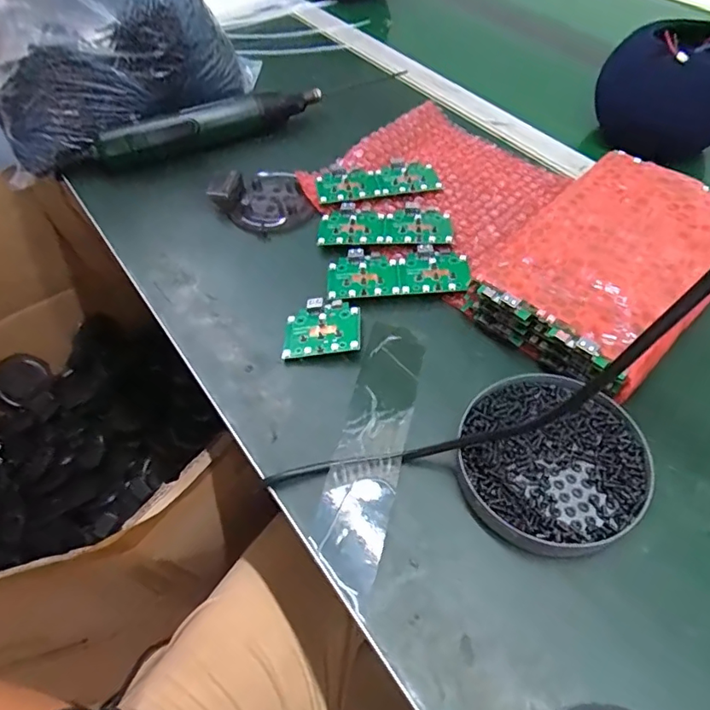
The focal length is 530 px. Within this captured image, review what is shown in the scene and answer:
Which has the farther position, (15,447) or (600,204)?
(15,447)

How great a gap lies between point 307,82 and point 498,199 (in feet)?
1.043

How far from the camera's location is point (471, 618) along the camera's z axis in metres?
0.291

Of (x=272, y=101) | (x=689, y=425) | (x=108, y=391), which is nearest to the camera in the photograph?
(x=689, y=425)

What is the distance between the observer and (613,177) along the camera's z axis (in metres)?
0.440

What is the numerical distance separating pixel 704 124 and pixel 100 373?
3.143 ft

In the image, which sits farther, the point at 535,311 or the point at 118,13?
the point at 118,13

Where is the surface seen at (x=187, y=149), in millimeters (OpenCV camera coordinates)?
(-173, -211, 543)

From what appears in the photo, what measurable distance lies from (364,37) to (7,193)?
1.693 ft

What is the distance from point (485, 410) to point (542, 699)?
15.9cm

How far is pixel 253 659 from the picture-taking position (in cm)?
43.4

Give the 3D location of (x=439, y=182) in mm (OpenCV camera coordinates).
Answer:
(82, -167, 508)

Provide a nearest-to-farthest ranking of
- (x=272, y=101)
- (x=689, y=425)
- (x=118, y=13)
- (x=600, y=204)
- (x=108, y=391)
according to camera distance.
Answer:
(x=689, y=425), (x=600, y=204), (x=118, y=13), (x=272, y=101), (x=108, y=391)

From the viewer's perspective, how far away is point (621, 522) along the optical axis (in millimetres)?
302

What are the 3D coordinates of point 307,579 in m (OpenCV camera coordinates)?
(-0.042, 0.197, 0.464)

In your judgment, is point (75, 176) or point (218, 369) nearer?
point (218, 369)

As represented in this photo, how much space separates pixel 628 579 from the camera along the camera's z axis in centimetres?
29.8

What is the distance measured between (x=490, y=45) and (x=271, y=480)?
843mm

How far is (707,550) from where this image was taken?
305 millimetres

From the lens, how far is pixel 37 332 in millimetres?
908

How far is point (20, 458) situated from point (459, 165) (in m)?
0.842

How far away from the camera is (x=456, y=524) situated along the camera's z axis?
32.1 centimetres

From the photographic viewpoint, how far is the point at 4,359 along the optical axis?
0.888 meters
